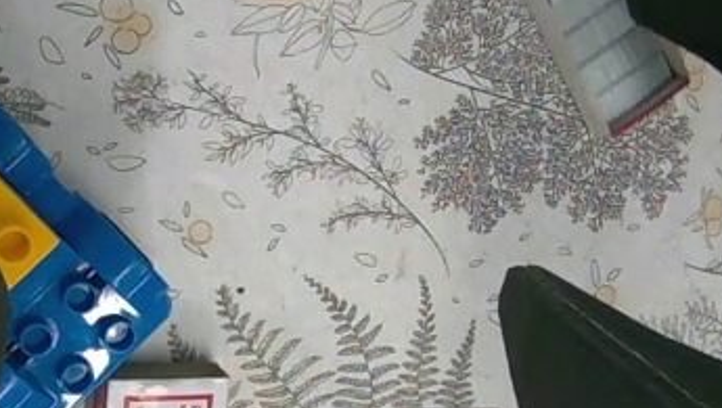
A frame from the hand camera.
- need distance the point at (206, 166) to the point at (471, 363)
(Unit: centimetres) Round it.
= 12
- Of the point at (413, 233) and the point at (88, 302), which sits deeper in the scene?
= point at (413, 233)
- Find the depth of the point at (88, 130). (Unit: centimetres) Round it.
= 25
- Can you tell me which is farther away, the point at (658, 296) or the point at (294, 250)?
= point at (658, 296)
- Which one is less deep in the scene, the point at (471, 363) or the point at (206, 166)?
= point at (206, 166)
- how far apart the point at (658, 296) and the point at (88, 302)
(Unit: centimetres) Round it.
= 23
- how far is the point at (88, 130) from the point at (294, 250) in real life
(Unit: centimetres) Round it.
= 8
